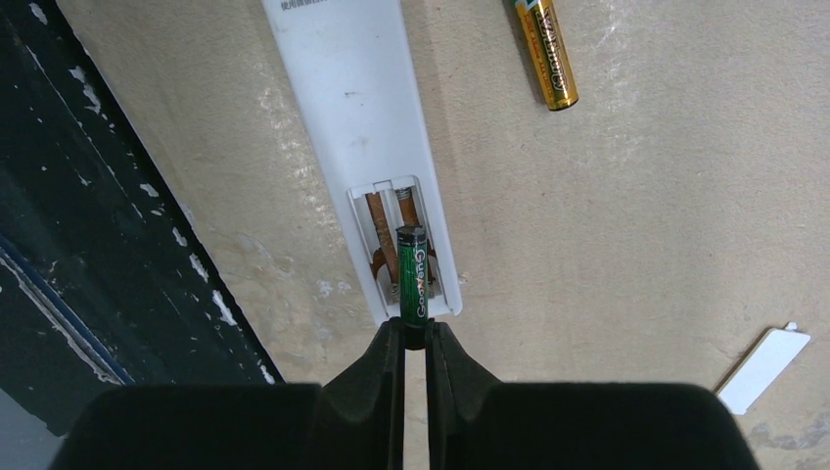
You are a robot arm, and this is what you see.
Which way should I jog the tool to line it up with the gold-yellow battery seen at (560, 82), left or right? right
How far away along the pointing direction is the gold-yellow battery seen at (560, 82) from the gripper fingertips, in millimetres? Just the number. 46
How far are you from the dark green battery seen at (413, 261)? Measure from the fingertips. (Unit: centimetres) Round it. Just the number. 2
